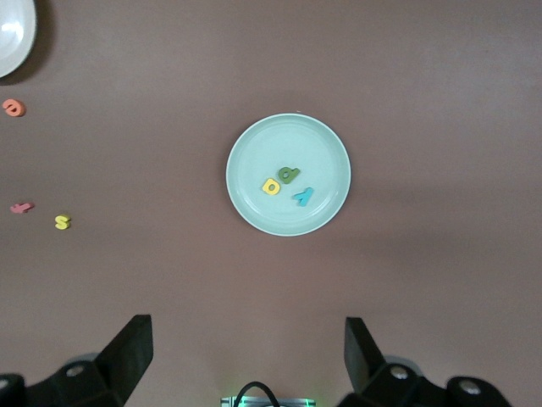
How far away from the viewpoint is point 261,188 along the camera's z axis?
547mm

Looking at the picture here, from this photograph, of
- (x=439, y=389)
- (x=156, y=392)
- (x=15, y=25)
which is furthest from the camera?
(x=156, y=392)

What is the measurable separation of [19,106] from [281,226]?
0.457m

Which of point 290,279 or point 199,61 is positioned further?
point 290,279

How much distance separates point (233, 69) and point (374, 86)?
8.70 inches

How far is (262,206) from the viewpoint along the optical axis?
554 mm

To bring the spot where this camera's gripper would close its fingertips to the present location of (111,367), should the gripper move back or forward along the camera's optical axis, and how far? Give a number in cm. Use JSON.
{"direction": "back", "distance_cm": 5.1}

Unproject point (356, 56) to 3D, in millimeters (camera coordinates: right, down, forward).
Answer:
(127, -226, 497)

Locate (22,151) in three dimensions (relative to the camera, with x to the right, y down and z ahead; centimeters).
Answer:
(-41.4, -8.8, 53.6)

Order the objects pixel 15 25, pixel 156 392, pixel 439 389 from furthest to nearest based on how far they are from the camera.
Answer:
pixel 156 392 → pixel 15 25 → pixel 439 389

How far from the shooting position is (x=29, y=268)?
23.38 inches

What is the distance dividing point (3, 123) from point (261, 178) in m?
0.424

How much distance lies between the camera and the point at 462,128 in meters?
0.526

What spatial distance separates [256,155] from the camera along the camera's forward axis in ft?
1.744

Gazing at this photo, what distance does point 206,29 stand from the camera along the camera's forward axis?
1.596 feet

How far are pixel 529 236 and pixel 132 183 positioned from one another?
0.699m

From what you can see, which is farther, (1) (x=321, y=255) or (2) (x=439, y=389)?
(1) (x=321, y=255)

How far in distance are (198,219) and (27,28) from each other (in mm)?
375

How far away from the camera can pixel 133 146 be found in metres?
0.533

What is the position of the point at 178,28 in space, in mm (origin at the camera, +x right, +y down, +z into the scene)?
(-142, -264, 486)

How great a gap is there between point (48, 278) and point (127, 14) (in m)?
0.477

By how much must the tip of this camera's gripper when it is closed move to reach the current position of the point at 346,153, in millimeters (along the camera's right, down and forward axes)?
(126, -139, 348)

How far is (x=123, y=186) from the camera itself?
55.2 centimetres

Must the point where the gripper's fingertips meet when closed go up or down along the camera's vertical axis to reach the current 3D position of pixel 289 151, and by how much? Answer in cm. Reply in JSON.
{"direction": "up", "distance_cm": 14.6}

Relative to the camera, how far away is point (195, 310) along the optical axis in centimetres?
61.7

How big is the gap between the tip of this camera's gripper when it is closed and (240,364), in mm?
552

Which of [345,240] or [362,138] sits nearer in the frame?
[362,138]
